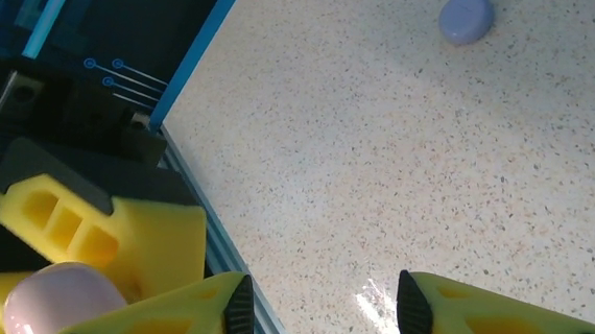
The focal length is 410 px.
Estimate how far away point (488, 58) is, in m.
0.37
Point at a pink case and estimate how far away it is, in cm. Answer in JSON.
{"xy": [55, 304], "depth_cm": 8.6}
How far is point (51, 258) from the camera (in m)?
0.11
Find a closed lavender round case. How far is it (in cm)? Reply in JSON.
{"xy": [466, 17], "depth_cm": 37.0}
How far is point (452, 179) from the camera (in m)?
0.36
